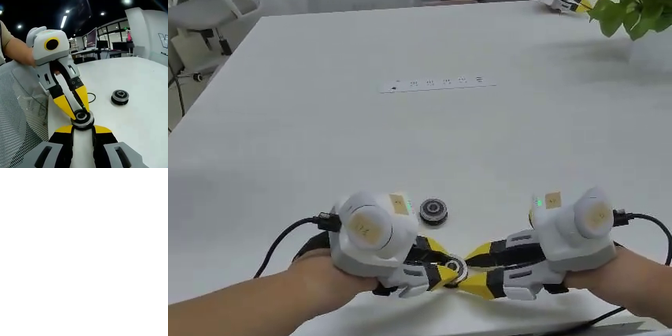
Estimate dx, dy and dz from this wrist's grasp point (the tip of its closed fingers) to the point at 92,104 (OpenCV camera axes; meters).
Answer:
(0.019, -0.021, 0.048)

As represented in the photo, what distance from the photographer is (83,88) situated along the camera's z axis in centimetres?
13.2

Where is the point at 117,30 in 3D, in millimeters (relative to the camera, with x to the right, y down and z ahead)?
(1695, -2750, 2715)

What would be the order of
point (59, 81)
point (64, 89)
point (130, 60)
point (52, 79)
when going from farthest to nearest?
point (130, 60)
point (59, 81)
point (64, 89)
point (52, 79)

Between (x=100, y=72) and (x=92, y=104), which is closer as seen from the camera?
(x=92, y=104)

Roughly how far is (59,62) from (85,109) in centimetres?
10.8

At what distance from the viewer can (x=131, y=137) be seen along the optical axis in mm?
79

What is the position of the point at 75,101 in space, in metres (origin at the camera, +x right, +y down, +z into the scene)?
(-0.022, 0.046, 0.189)

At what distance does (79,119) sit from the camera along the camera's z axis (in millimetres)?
112

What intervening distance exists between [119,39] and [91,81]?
3906 mm

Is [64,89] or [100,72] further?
[100,72]

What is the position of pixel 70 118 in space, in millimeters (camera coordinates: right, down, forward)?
(-23, 61, 120)

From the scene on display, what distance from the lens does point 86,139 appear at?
0.312 feet

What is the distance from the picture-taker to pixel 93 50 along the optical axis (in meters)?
0.682

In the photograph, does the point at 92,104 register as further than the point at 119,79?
No

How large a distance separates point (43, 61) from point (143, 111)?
0.236m

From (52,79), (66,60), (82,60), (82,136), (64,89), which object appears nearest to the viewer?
(82,136)

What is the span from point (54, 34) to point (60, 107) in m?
0.125

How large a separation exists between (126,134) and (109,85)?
0.168m

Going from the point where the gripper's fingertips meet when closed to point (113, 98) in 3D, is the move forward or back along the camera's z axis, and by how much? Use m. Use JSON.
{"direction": "forward", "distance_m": 0.037}

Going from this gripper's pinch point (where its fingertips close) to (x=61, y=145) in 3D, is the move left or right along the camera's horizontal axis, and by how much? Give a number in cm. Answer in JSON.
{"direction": "left", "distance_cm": 2.5}

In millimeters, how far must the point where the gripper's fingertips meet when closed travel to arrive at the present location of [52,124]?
72

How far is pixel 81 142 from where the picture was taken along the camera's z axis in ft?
0.297

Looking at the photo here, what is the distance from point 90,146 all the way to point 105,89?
16.7cm

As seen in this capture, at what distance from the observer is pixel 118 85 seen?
22.9 cm

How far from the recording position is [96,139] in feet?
0.217

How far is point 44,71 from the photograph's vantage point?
0.127 metres
